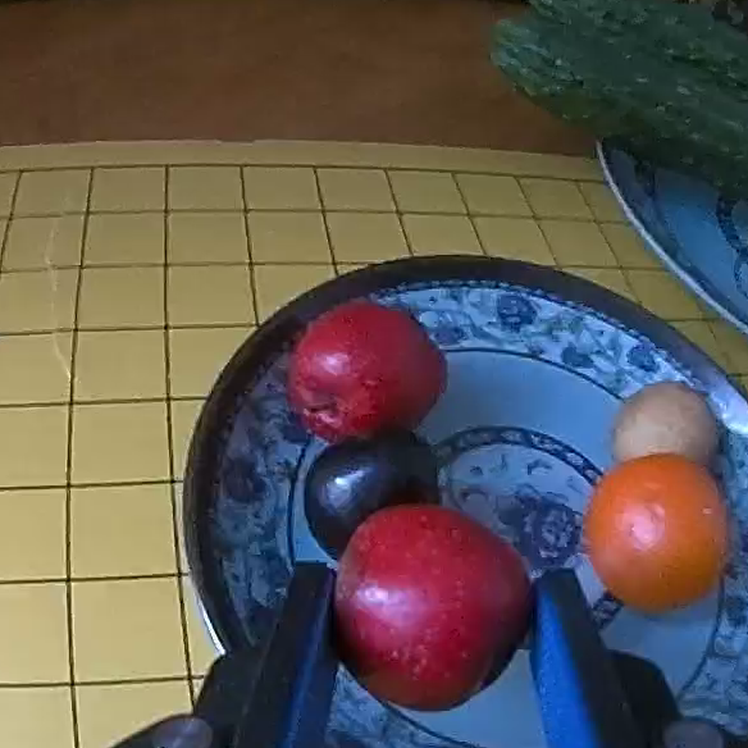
Knock the red apple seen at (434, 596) into the orange seen at (655, 532): which way does the orange seen at (655, 532) go on camera, right or left? Answer: right
Looking from the camera, where would a wedge on the orange seen at (655, 532) stop it from drifting sideways into the red apple, right or left? Answer: left
Swinging the camera right or left: which one points it more away from the fruit plate seen at (541, 352)? Answer: left
